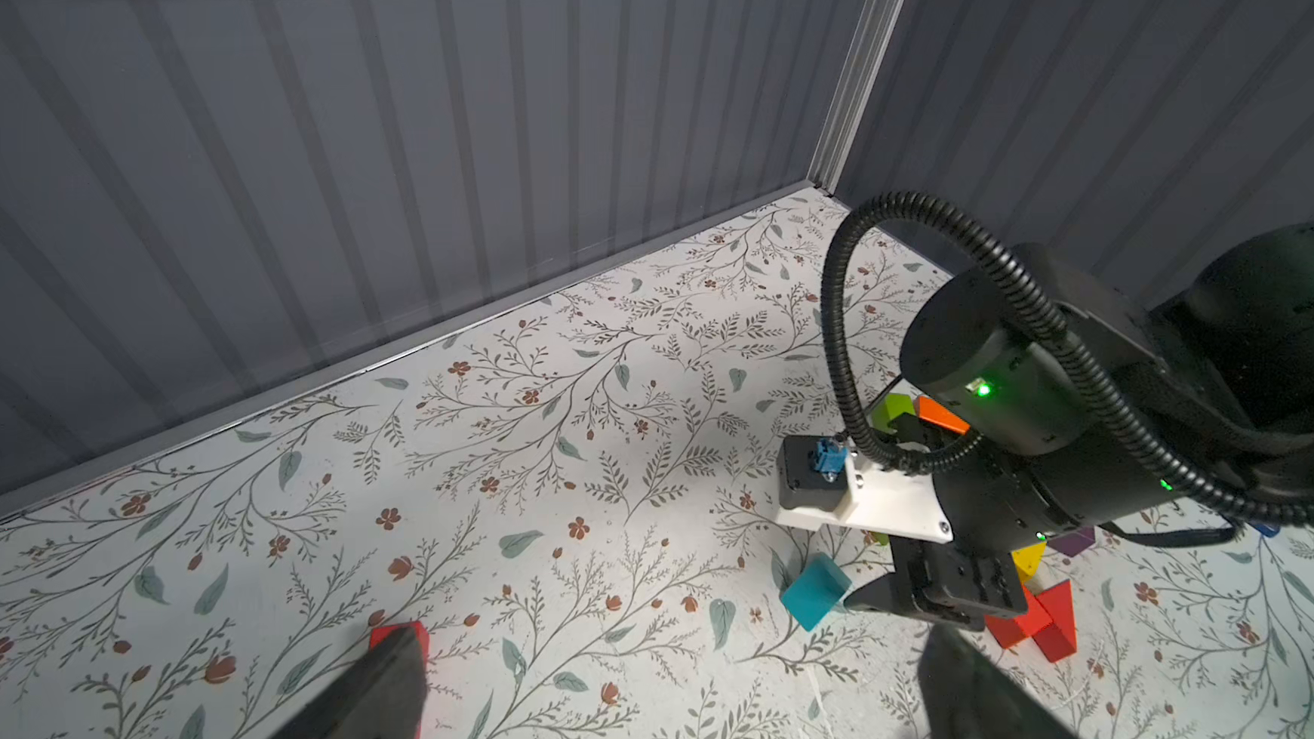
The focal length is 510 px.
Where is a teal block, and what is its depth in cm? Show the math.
Pixel: (817, 591)
Edge pixels: (791, 615), (837, 567)
Size in pixels = sqrt((837 - 791)^2 + (615 - 567)^2) = 66 px
True size ≈ 4.7 cm
Depth = focal length * true size / size in pixels = 510 * 4.7 / 66 = 36.3 cm
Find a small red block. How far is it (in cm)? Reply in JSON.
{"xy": [1054, 638], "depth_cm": 37.3}
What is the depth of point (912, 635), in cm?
38.0
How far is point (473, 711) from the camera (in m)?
0.314
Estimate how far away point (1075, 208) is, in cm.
62.7
